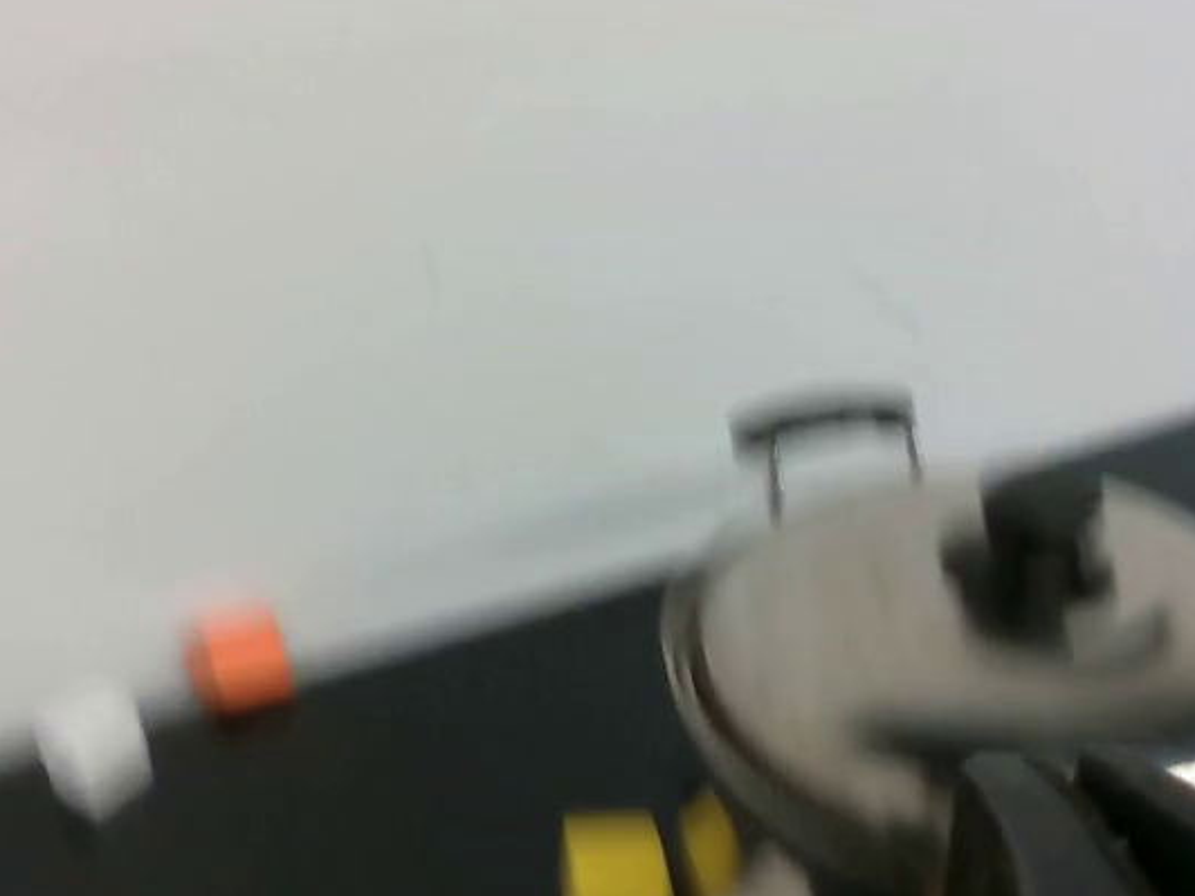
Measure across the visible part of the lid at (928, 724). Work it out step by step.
True span ≈ 13.5 cm
Opposite edges: (869, 877), (1022, 481)
Apparent span = √((1022 − 869)² + (877 − 481)²) = 425 px
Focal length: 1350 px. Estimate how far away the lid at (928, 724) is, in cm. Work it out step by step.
Depth = focal length × true span ÷ apparent span = 1350 × 13.5 ÷ 425 = 42.9 cm
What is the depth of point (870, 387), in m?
0.768
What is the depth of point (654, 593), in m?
0.739
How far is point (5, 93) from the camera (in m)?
0.514
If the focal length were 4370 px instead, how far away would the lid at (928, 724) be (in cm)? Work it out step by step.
Depth = focal length × true span ÷ apparent span = 4370 × 13.5 ÷ 425 = 138.8 cm
